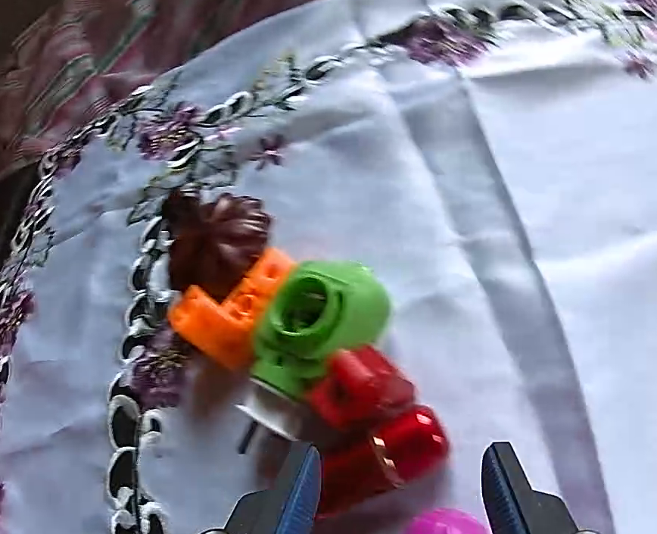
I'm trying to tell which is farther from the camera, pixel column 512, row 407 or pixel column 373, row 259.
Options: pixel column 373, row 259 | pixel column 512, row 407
pixel column 373, row 259

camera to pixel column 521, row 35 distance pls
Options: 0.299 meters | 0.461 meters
0.299 meters

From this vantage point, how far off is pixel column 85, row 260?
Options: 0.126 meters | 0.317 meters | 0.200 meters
0.317 meters

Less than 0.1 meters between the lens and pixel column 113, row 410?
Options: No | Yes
No

